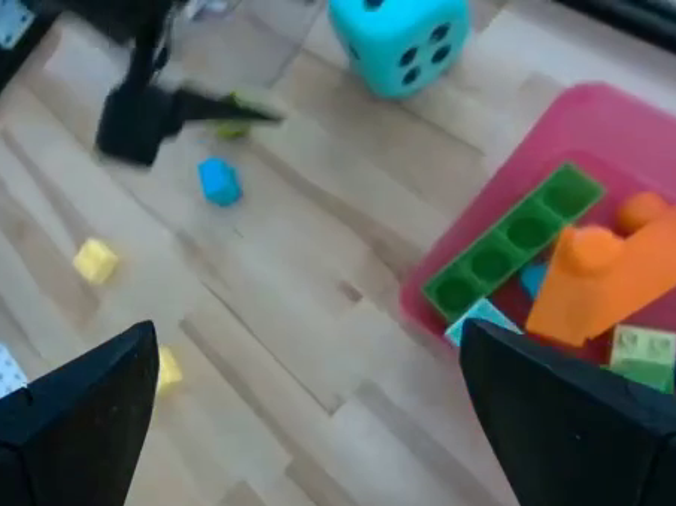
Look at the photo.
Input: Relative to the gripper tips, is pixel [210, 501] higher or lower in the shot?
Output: Lower
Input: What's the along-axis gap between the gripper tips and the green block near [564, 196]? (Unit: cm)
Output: Approx. 21.7 centimeters
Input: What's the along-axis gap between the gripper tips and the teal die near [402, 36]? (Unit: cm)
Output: Approx. 27.6 centimeters
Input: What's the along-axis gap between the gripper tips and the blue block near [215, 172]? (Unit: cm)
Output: Approx. 32.9 centimeters
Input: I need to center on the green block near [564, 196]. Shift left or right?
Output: Right
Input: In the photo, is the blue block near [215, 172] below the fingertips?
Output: No
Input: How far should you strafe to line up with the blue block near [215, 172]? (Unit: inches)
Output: 2.5 inches left
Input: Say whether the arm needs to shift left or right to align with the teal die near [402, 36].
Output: Right
